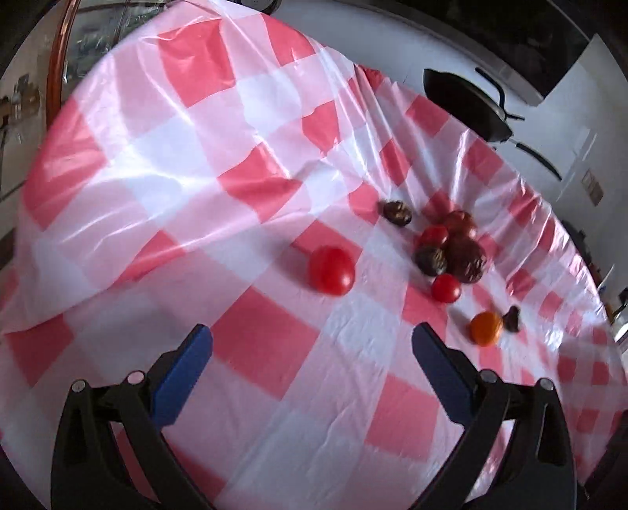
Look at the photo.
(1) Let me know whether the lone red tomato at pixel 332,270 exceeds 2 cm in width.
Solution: yes
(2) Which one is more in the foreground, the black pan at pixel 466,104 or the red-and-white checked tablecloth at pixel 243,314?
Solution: the red-and-white checked tablecloth
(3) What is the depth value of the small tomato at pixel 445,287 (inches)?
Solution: 8.8 in
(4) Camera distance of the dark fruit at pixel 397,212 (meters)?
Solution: 0.303 m
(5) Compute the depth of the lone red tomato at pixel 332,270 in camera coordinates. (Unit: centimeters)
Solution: 16.9 cm
